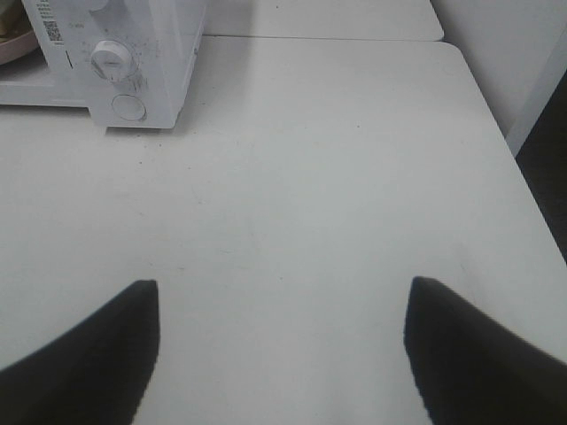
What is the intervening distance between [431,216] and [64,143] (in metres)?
0.422

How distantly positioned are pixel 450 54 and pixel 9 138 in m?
0.614

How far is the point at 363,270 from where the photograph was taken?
0.415m

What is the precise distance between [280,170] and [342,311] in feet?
0.597

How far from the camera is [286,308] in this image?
38.6 centimetres

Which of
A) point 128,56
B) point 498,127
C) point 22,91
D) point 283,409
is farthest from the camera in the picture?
point 498,127

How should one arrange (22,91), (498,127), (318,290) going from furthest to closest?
1. (498,127)
2. (22,91)
3. (318,290)

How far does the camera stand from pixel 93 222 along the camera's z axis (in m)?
0.445

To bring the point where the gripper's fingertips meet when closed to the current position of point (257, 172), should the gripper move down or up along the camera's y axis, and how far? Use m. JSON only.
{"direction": "up", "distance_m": 0.057}

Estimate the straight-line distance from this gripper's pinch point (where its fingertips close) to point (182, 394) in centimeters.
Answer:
25.9

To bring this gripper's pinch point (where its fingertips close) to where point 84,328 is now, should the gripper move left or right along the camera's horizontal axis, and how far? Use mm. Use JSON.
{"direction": "left", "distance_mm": 40}

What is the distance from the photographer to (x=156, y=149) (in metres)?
0.520

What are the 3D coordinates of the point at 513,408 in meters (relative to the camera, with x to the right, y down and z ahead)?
(0.037, 0.035, 0.072)

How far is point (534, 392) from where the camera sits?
68mm

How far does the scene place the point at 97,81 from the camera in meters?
0.473

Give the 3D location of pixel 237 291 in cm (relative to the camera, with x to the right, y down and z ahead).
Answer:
(-4.1, 8.7, 39.6)

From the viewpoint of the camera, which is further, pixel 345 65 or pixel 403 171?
pixel 345 65

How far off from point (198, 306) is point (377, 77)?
0.419 meters

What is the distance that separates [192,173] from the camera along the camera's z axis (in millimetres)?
494

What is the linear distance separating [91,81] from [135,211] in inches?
5.83

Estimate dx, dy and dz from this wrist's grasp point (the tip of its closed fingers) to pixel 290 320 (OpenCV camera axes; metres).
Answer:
(0.006, 0.076, 0.258)

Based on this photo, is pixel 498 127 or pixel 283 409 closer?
pixel 283 409

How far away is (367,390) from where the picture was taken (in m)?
0.341

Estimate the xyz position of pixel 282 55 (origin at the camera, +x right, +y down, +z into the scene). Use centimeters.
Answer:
(-0.2, -21.0, 66.6)

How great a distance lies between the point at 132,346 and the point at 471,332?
7.2cm

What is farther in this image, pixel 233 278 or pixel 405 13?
pixel 405 13

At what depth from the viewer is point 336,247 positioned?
0.432 m
